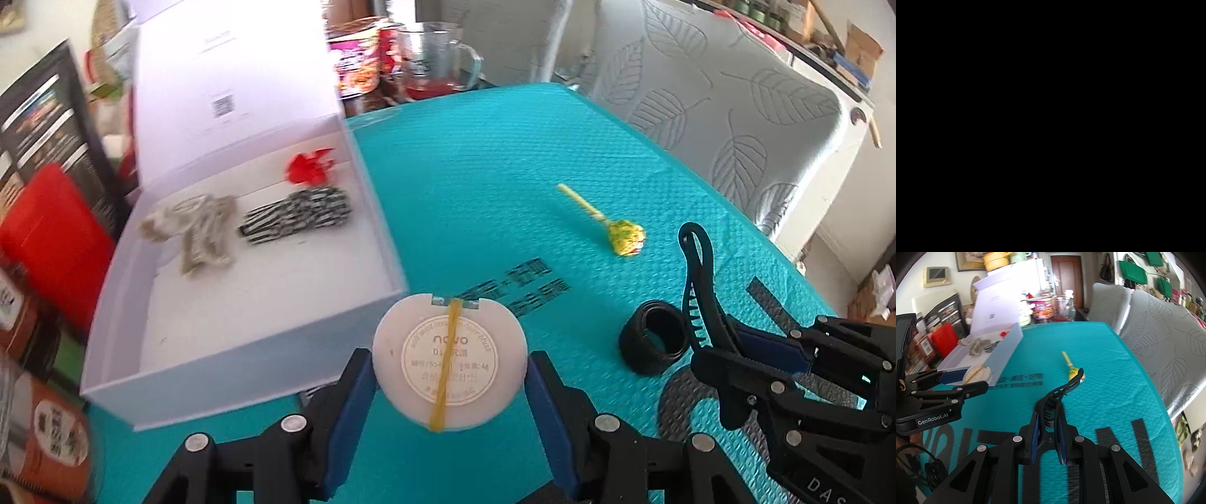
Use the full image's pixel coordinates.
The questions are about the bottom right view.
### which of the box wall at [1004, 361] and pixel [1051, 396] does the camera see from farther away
The box wall at [1004, 361]

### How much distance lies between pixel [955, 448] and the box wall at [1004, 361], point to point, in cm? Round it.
About 22 centimetres

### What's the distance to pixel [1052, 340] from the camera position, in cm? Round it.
About 32 centimetres

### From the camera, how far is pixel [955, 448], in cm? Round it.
About 14 centimetres

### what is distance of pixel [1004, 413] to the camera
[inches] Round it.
About 7 inches

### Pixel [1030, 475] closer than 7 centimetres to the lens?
No

